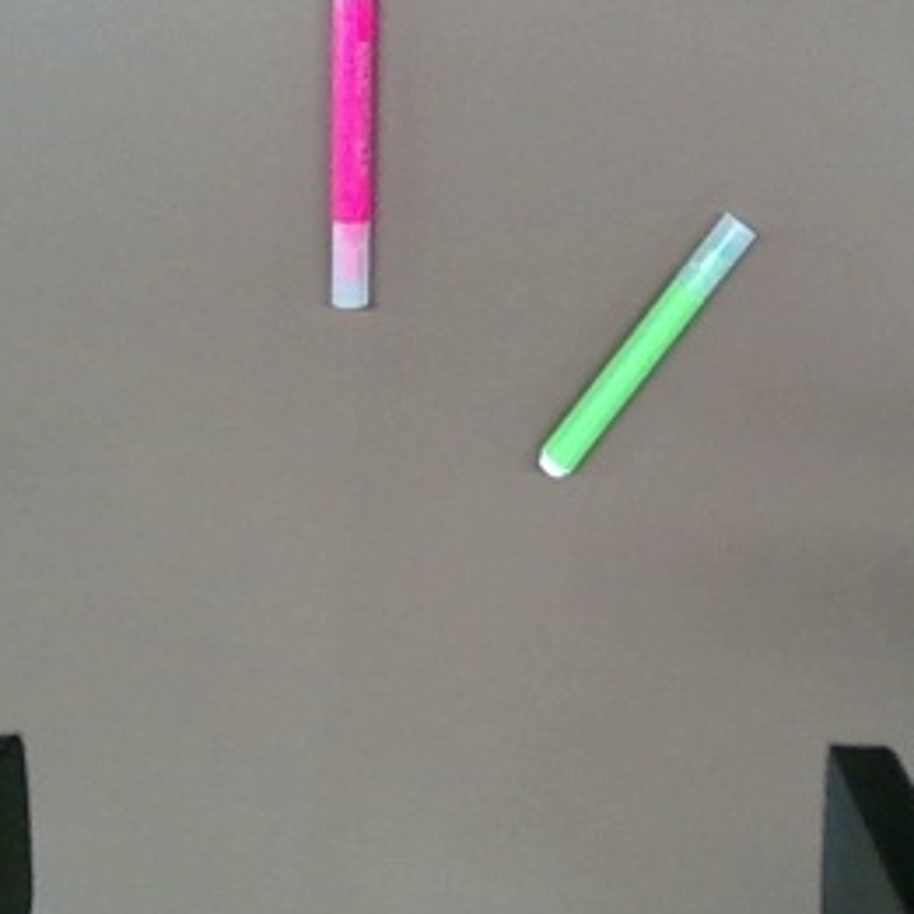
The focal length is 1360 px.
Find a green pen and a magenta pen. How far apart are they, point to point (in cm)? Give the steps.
Green pen: pixel (712, 260), depth ~ 55.7 cm
Magenta pen: pixel (355, 26), depth ~ 54.3 cm
Gap across the image ~ 17.2 cm
Depth gap = 55.7 - 54.3 = 1.4 cm
Straight-line distance = sqrt(gap across the image**2 + depth gap**2) = sqrt(17.2**2 + 1.4**2) = 17.3 cm
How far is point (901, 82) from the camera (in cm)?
54.9
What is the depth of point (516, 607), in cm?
59.4
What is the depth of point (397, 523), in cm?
58.8
